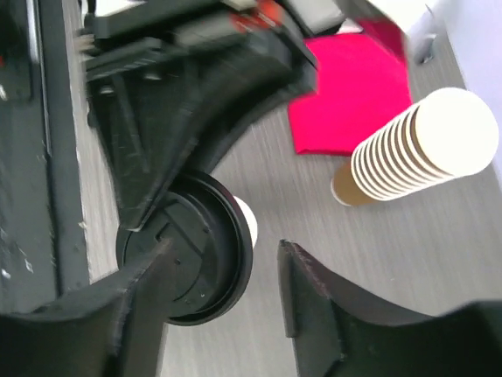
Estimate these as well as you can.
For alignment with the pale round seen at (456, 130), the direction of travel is right.
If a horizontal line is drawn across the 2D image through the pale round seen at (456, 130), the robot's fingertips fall below it.
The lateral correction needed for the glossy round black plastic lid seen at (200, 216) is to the left.
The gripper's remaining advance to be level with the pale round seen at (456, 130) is 8 inches.
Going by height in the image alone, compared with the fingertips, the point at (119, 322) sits lower.
